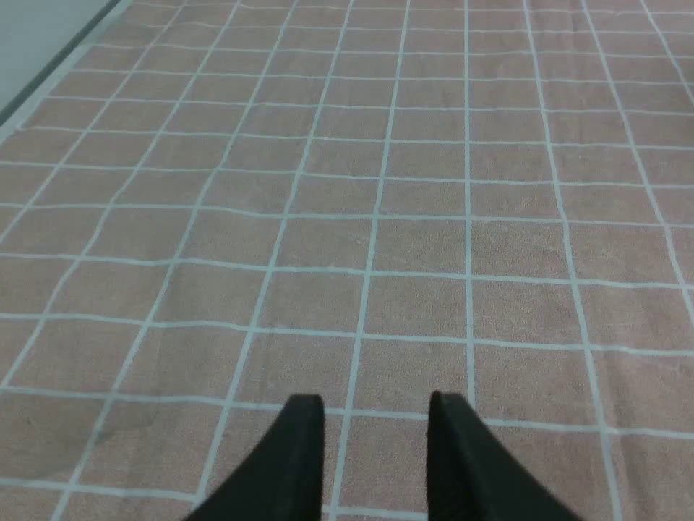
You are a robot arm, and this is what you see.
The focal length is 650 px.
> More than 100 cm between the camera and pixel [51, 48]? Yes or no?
No.
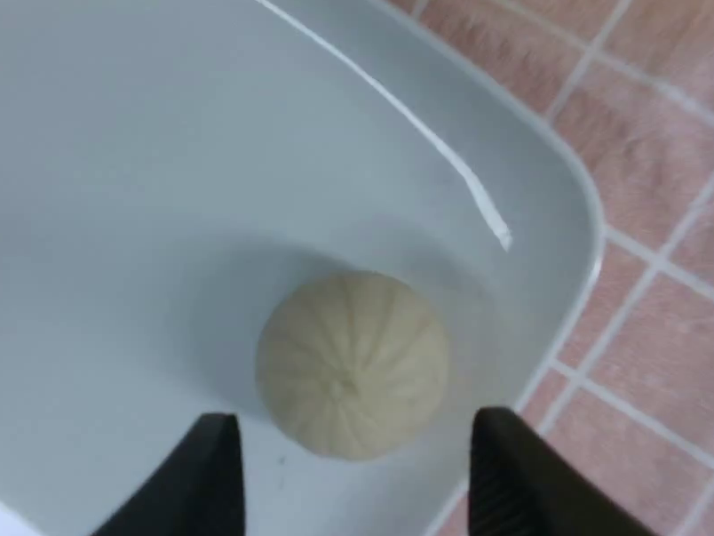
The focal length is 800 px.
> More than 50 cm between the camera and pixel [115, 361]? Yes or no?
No.
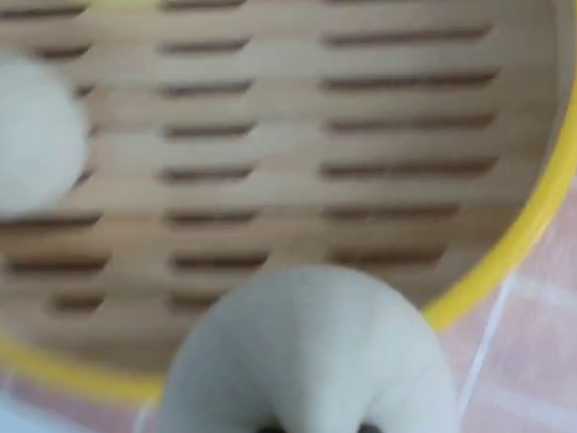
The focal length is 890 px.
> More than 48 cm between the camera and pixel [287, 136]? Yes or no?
No.
